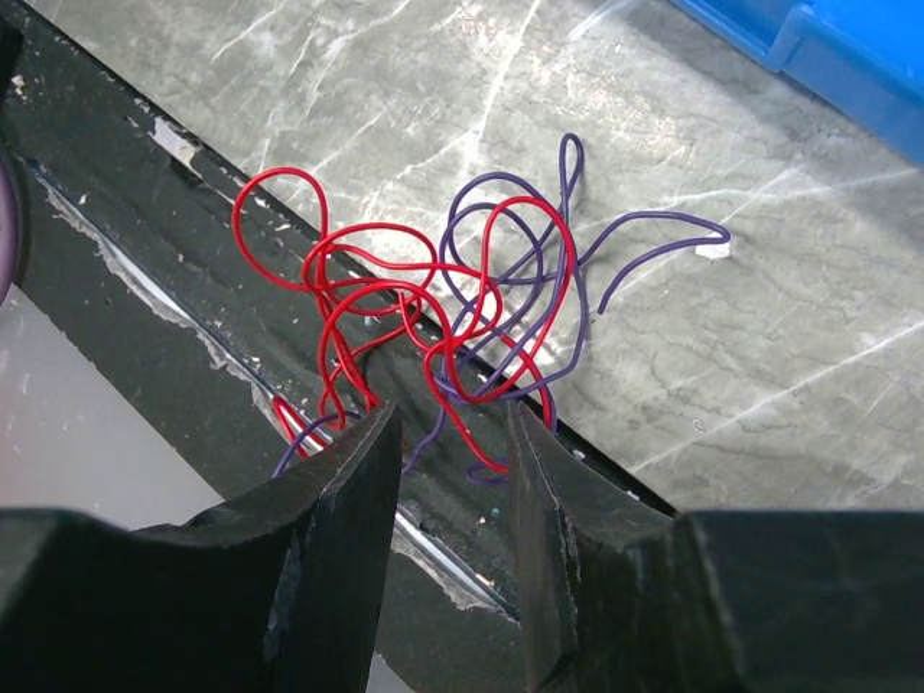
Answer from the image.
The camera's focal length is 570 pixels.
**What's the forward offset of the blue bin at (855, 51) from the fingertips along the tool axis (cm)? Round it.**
Estimated 3 cm.

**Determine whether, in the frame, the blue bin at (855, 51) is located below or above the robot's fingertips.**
In the frame, the blue bin at (855, 51) is above the robot's fingertips.

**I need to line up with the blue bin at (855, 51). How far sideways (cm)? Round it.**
Just about 8 cm right.

